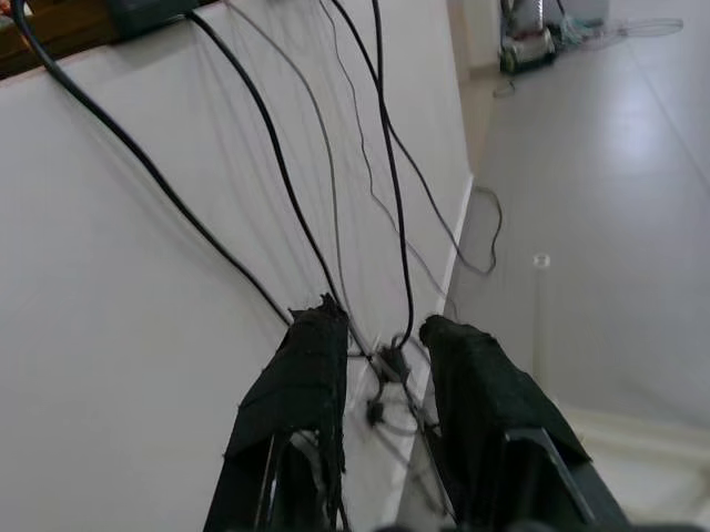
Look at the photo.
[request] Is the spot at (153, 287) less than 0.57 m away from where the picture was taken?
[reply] yes
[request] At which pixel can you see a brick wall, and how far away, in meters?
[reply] can't see any brick wall
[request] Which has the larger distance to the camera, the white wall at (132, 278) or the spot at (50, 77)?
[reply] white wall at (132, 278)
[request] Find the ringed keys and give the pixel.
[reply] can't see any ringed keys
